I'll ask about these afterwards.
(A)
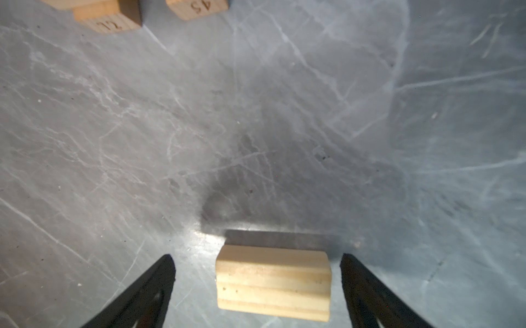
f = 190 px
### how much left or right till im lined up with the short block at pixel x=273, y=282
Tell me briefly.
Close to 9 mm right.

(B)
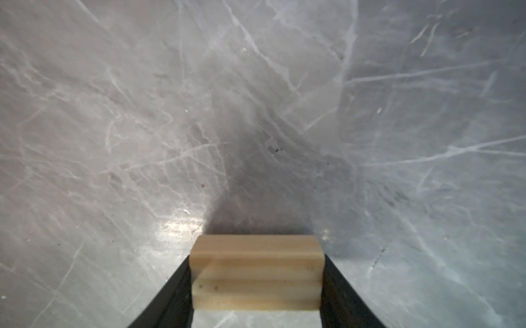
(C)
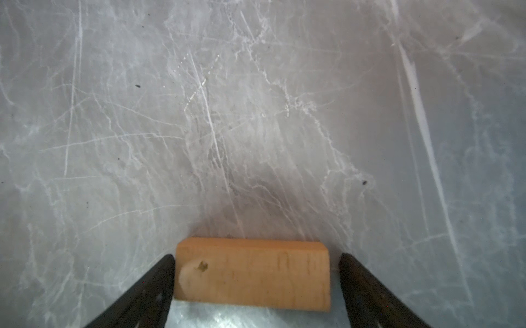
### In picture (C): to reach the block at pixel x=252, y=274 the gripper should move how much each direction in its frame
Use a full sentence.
The fingertips need to go 1 mm left, 1 mm down and 4 mm back.

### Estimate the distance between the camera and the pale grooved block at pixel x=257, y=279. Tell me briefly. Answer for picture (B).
Roughly 82 mm.

